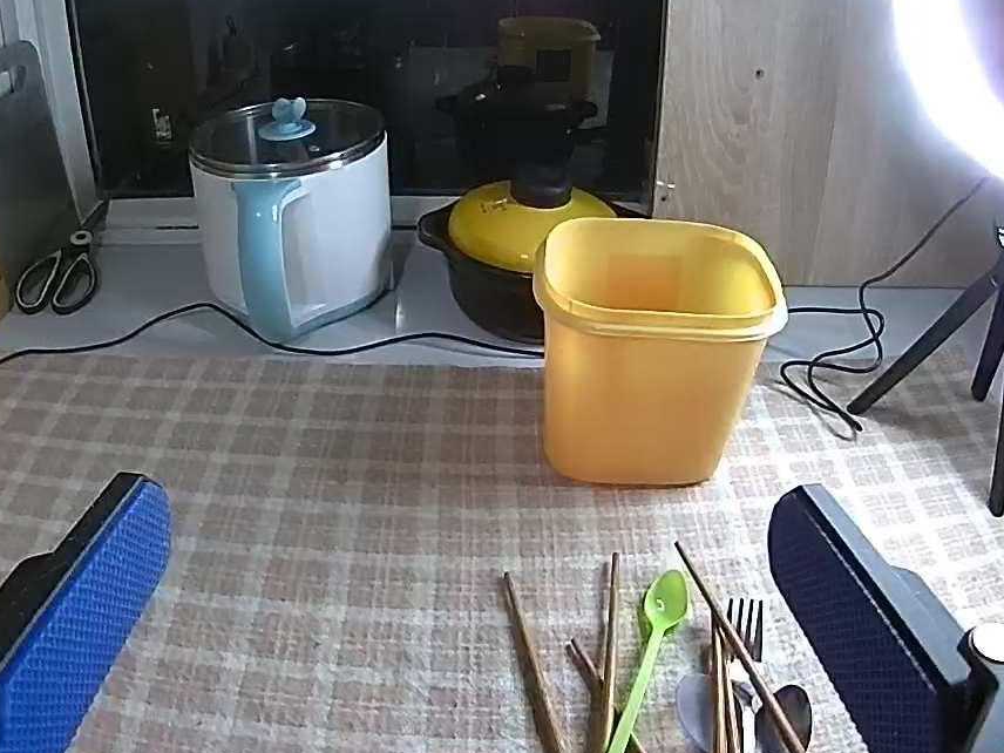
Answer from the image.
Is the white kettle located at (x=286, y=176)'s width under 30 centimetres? yep
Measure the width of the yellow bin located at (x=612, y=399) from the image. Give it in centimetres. about 12.4 centimetres
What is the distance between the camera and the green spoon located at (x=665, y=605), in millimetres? about 362 millimetres
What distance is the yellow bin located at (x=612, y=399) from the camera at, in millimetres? about 404 millimetres
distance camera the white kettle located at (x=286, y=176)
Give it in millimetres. about 521 millimetres
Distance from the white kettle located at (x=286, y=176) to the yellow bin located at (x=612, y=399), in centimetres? about 28.4 centimetres
